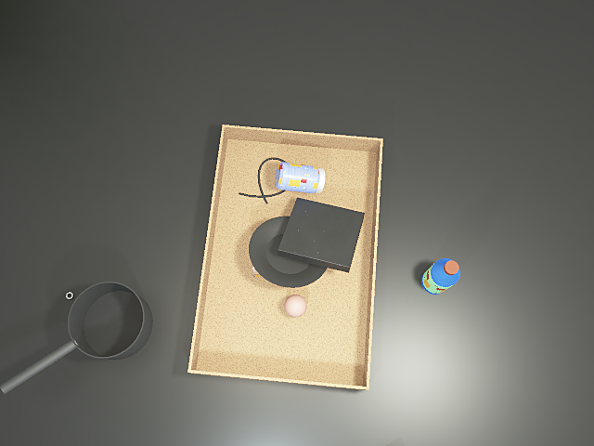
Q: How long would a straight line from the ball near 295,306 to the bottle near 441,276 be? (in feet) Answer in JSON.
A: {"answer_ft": 1.1}
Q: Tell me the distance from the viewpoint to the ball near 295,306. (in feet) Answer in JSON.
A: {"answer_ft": 4.5}
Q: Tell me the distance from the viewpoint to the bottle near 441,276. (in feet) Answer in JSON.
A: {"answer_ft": 4.3}
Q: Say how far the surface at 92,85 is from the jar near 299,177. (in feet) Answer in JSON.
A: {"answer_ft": 2.1}
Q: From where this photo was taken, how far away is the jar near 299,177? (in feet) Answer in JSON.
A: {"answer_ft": 4.7}
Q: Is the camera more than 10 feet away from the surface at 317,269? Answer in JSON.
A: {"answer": false}
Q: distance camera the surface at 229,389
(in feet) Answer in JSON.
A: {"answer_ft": 4.5}
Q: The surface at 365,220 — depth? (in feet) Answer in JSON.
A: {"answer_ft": 4.9}
